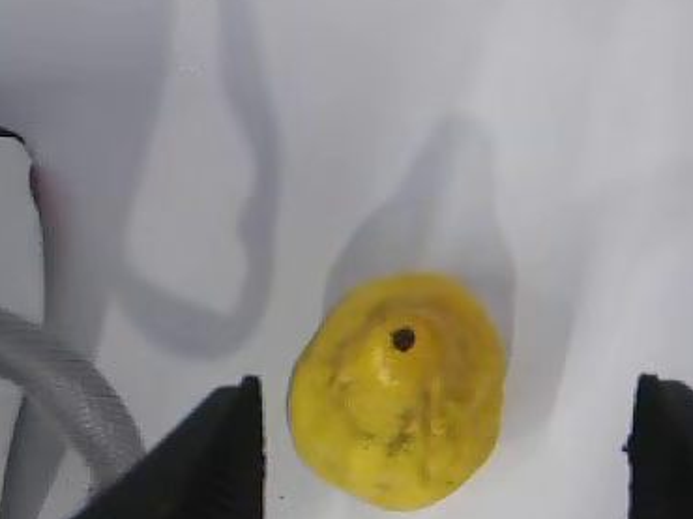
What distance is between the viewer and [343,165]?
363 mm

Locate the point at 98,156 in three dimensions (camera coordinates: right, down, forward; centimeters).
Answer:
(-10.2, -4.3, 39.5)

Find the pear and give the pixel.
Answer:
(396, 388)

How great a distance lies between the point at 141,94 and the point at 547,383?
20.6 cm

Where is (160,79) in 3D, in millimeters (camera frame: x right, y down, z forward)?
(-77, -75, 396)

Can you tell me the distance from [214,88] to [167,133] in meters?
0.027

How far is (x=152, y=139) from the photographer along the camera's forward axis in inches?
15.43

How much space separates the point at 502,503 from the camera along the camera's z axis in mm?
333

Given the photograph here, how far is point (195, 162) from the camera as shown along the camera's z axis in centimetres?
38.5

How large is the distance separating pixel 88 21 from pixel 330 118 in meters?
0.119

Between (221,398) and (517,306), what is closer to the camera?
(221,398)

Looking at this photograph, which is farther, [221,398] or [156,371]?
[156,371]

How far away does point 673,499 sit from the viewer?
3.86 inches

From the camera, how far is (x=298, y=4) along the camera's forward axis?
1.247 ft

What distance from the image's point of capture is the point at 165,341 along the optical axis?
374mm

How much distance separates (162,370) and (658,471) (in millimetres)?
289

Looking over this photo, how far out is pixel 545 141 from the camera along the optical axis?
0.344m

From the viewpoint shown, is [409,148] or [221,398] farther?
[409,148]
